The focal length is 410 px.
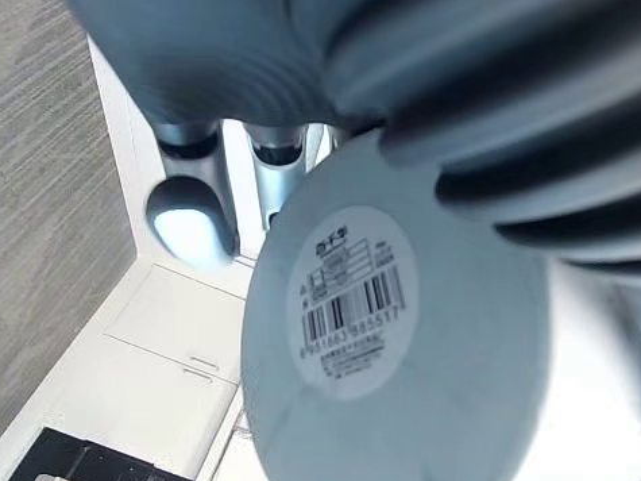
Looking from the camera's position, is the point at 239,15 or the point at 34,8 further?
the point at 34,8

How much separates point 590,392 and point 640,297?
18mm

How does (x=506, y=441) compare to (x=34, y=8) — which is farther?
(x=34, y=8)

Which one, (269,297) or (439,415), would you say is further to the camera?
(269,297)

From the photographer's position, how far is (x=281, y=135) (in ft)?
0.394

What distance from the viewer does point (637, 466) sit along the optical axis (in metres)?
0.080

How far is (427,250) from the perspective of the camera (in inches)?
3.05

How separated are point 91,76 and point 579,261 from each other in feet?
4.934

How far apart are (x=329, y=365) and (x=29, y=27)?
4.265ft

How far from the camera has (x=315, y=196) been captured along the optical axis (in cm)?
10.5

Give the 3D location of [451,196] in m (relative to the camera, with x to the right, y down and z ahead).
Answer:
(0.021, -0.007, 0.065)

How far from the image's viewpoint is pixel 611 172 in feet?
0.155

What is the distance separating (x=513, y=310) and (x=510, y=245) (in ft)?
0.035

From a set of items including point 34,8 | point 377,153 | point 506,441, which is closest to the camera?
point 506,441

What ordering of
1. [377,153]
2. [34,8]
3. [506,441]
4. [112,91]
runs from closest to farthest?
[506,441] < [377,153] < [34,8] < [112,91]

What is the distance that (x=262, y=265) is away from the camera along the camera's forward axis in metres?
0.118

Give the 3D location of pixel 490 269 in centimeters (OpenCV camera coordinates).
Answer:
(2.9, 0.5, 6.7)

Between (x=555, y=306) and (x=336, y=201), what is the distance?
5.4cm

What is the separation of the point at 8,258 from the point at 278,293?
1.466 meters

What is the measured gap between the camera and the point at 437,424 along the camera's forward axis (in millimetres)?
69

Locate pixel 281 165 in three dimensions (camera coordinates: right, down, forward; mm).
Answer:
(-12, -24, 134)

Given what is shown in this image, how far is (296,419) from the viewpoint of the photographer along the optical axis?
9.7cm

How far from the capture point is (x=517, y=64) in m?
0.047
